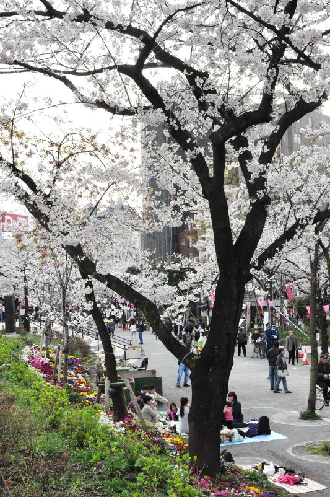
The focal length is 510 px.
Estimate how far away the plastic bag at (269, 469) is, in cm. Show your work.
Opposite edges: (270, 461), (270, 476)
Physical span: about 27.6 cm
Span in the image = 476 - 461 = 15 px
Distance = focal length * physical span / span in the image = 510 * 27.6 / 15 = 938.4 cm
